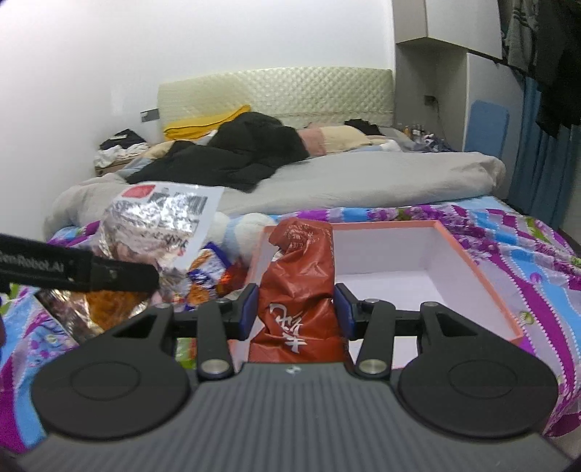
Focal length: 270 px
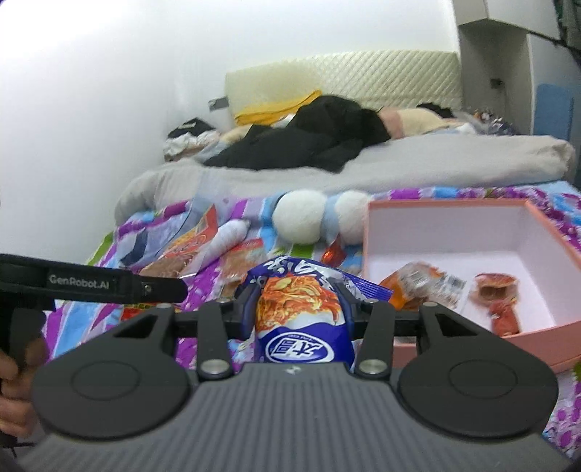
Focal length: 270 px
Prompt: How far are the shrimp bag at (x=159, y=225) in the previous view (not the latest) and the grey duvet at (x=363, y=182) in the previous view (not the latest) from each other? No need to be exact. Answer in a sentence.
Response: The shrimp bag at (x=159, y=225) in the previous view (not the latest) and the grey duvet at (x=363, y=182) in the previous view (not the latest) sit about 700 millimetres from each other.

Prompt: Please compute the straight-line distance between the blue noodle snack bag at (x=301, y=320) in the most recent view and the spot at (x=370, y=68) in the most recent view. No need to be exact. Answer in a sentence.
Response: Measured point to point, the blue noodle snack bag at (x=301, y=320) in the most recent view and the spot at (x=370, y=68) in the most recent view are 2017 millimetres apart.

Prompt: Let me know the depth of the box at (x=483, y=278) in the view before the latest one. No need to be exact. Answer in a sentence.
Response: The image puts the box at (x=483, y=278) in the view before the latest one at a depth of 314 millimetres.

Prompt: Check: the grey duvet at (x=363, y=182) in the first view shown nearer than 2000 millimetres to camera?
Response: Yes.

